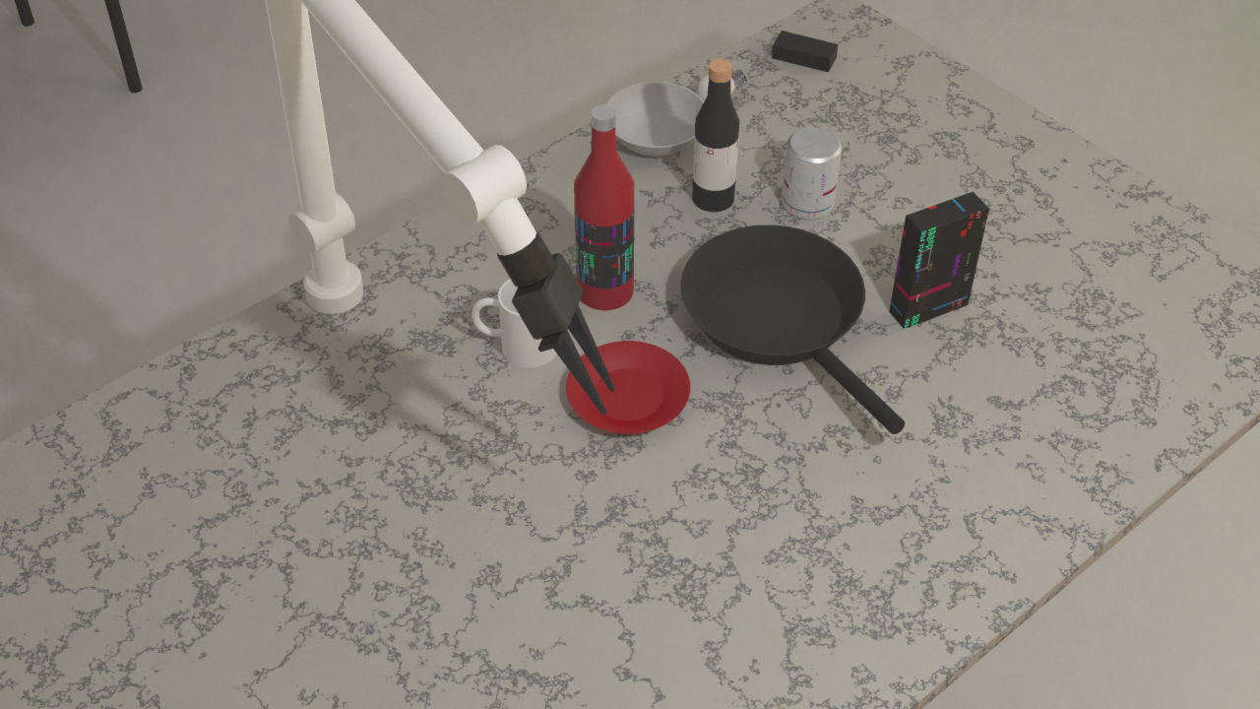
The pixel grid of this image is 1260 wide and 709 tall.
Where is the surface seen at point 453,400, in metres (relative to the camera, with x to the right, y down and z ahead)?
(-0.221, 0.057, 2.048)

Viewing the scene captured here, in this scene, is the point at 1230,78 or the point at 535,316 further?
the point at 1230,78

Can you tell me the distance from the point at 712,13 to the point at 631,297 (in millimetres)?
1746

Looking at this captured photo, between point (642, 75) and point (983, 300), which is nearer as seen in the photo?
point (983, 300)

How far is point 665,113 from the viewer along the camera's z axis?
95.16 inches

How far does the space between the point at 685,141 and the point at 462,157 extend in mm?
767

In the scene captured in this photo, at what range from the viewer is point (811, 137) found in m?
2.228

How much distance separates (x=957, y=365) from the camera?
2.092m

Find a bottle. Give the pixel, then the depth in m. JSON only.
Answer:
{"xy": [716, 143], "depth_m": 2.196}

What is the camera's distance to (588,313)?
2.152 m

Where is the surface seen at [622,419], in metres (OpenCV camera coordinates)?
(-0.009, 0.081, 2.022)

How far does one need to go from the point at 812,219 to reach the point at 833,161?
101 millimetres

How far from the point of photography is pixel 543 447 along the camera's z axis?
1.997 metres

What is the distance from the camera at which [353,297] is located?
2.143 m

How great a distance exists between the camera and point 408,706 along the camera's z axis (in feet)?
5.750

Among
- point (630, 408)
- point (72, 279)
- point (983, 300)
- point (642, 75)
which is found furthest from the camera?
point (642, 75)

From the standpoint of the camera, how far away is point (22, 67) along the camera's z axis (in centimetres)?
360.9

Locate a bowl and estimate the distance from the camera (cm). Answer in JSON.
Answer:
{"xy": [656, 117], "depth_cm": 241.8}

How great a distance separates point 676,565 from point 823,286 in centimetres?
49.6
